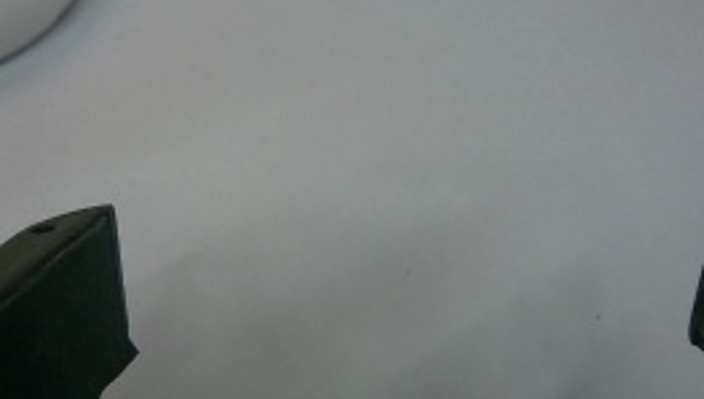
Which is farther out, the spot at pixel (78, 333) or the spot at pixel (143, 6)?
spot at pixel (143, 6)

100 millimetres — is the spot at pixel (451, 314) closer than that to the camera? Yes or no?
No

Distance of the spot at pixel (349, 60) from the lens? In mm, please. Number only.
192

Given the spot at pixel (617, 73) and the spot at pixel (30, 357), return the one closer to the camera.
spot at pixel (30, 357)

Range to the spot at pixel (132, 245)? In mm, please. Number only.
151

